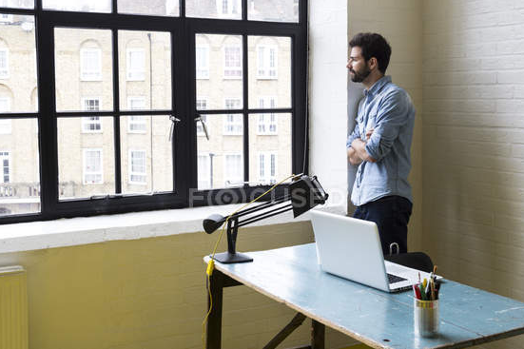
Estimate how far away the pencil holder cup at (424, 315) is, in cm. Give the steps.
Edges: (426, 300), (426, 337)
True span ~ 12.0 cm
Apparent span = 337 - 300 = 37 px
Focal length ~ 650 px
Distance = focal length * true span / apparent span = 650 * 12.0 / 37 = 210.8 cm
